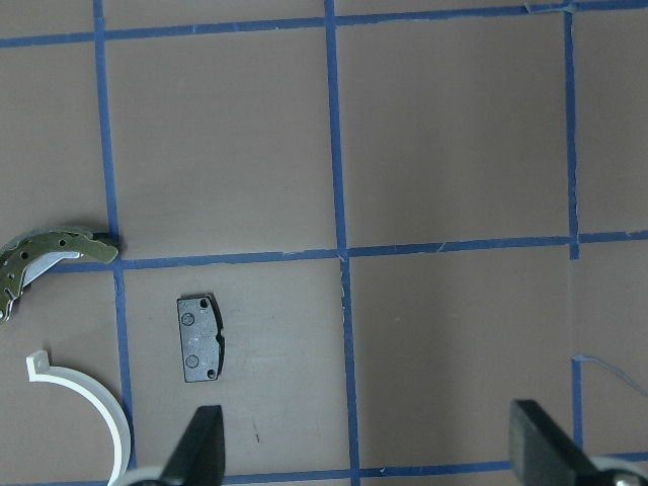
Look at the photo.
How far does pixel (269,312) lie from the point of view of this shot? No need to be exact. About 50 cm
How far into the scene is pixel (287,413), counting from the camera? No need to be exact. About 50 cm
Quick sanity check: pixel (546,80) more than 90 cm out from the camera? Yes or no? No
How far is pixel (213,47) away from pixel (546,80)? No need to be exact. About 35 cm
